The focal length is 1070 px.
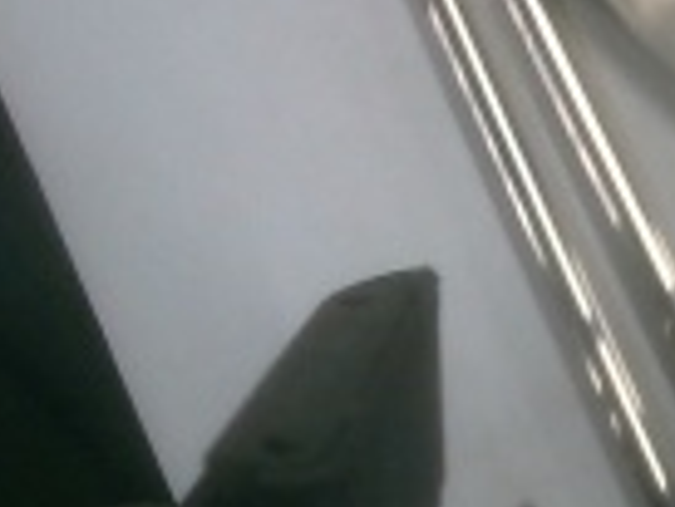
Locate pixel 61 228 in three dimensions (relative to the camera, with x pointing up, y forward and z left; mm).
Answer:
(4, 183, 41)

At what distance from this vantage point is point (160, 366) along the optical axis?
175 mm

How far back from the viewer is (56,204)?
184 mm

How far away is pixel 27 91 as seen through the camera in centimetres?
18.9

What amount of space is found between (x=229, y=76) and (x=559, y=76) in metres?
0.053

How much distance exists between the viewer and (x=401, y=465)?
91 millimetres

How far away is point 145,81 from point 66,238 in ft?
0.092

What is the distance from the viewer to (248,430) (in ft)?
0.262

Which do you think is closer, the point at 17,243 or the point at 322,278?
the point at 322,278

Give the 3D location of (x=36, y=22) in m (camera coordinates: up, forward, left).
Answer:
(0.038, 0.192, 0.047)

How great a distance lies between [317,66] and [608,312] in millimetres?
62

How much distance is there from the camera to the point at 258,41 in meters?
0.184

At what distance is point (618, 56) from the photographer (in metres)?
0.171

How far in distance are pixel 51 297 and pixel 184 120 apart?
0.281 ft

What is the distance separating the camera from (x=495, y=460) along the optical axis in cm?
16.1

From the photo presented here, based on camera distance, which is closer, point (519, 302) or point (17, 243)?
point (519, 302)

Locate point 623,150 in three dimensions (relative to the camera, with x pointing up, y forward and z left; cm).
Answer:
(1.7, 16.8, -4.6)

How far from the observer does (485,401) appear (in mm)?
163

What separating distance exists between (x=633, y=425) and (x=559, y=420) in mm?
11
